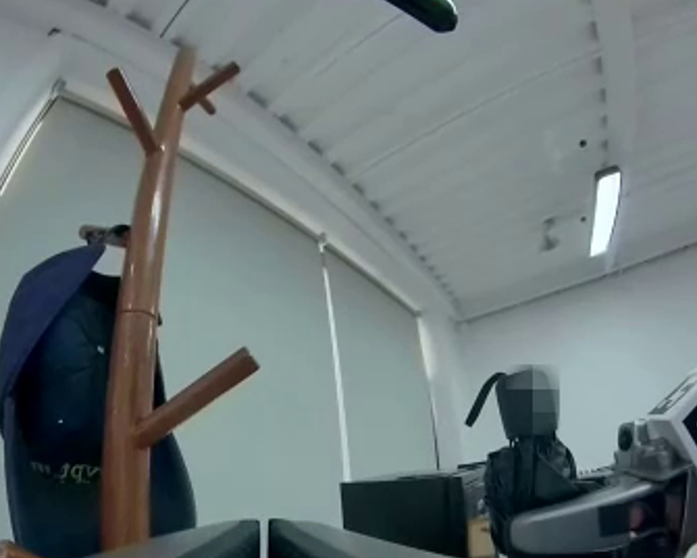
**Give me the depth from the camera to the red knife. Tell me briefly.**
I can't see the red knife here.

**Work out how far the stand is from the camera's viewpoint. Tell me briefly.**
0.6 feet from the camera.

